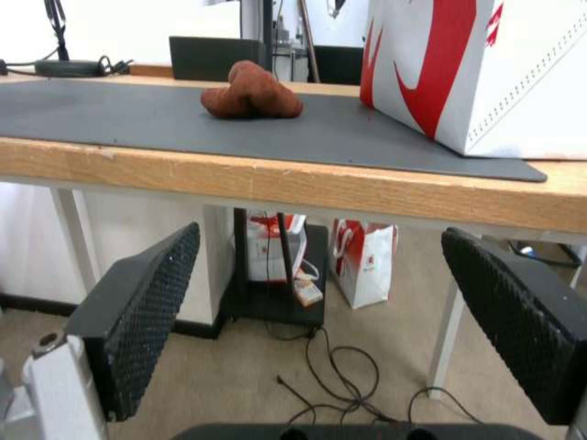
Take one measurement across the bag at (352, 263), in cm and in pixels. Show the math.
Physical size ≈ 31.8 cm
Endpoints: (329, 261), (391, 269)
Size in pixels = √((391 - 329)² + (269 - 261)²) = 63 px
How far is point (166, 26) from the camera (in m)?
0.90
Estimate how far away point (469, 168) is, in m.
0.27
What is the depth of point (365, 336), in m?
1.21
